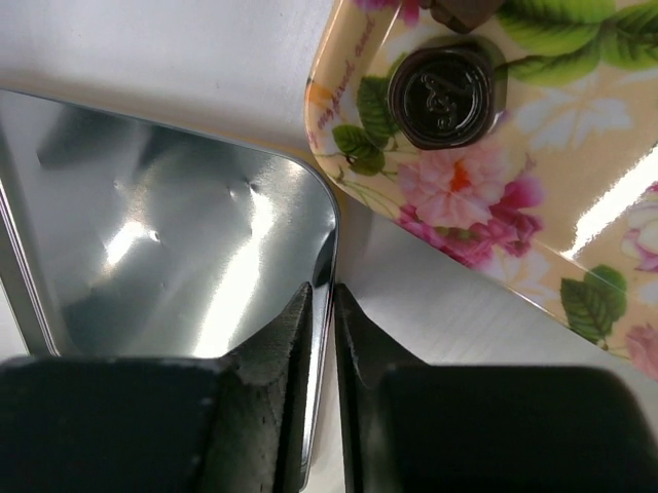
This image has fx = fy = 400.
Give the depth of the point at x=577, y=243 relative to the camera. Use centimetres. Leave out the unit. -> 11.0
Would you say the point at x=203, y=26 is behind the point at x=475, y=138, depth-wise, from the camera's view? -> Yes
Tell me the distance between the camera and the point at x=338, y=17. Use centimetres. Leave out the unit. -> 9.3
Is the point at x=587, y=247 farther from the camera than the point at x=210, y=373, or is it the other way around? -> point at x=587, y=247
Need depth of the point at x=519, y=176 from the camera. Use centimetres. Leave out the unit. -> 10.7
